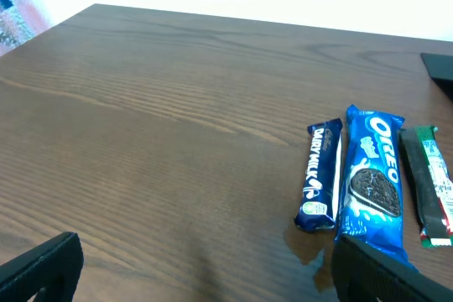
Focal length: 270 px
[request] Suppose the image were accidentally flipped horizontally. Would the blue Oreo packet at (371, 217) then show up to the left or right of the green packet at (439, 200)?
[reply] right
[request] If I'm facing the camera, should I look to my left or right of the green packet at (439, 200) to find the blue Oreo packet at (371, 217)?
[reply] right
